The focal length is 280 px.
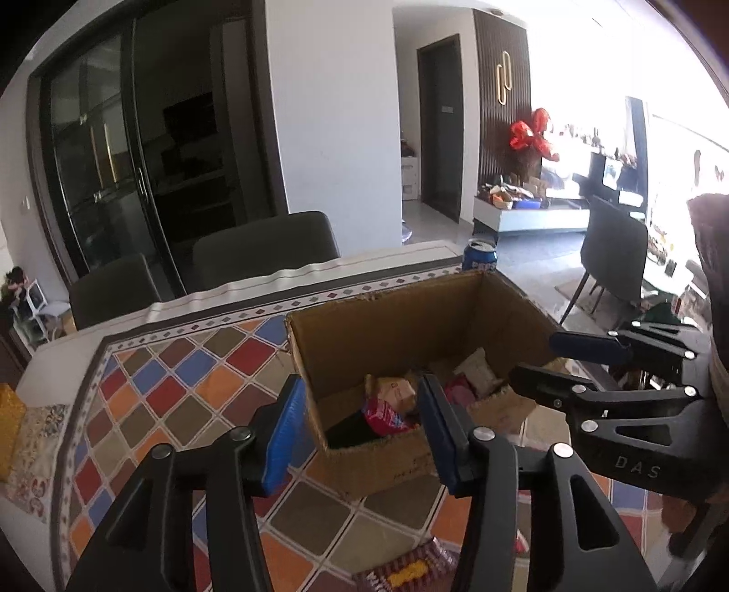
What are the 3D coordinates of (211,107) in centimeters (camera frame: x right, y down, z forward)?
(-166.2, -224.8, 217.0)

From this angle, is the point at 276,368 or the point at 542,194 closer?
the point at 276,368

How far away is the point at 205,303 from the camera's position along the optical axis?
56.7cm

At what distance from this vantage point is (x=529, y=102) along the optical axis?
1756 millimetres

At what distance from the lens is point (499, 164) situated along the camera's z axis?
214.1cm

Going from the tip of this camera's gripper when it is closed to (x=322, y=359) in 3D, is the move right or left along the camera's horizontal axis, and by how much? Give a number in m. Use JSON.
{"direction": "left", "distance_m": 0.042}

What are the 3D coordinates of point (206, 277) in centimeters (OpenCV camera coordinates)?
(-38.1, -8.0, 61.4)

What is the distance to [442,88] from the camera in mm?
2318

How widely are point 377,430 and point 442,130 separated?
11.166 feet

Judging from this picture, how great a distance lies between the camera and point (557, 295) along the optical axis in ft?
5.529

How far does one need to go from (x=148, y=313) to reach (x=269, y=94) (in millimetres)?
1026

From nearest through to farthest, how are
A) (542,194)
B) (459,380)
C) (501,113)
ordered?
(459,380) < (501,113) < (542,194)

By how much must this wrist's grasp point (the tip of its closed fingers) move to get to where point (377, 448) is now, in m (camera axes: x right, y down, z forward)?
(0.010, 0.053, 0.030)

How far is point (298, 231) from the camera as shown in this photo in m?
0.659

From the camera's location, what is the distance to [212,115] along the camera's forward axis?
88.41 inches

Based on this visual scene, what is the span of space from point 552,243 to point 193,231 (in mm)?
3997

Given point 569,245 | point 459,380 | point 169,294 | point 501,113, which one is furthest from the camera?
point 569,245

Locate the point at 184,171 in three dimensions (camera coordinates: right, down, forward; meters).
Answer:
(-2.087, -1.629, 2.537)

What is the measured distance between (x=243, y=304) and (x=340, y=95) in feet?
3.547

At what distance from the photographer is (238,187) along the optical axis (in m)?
1.358

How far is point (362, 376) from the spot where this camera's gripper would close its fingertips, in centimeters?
21.6

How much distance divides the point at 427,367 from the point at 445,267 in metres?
0.316

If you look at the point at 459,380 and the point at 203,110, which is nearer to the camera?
the point at 459,380

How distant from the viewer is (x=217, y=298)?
0.574 meters

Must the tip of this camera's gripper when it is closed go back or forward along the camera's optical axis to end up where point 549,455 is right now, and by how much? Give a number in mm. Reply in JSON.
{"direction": "back", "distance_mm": 72}

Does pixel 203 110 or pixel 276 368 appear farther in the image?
pixel 203 110

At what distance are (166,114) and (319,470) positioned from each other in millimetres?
3696
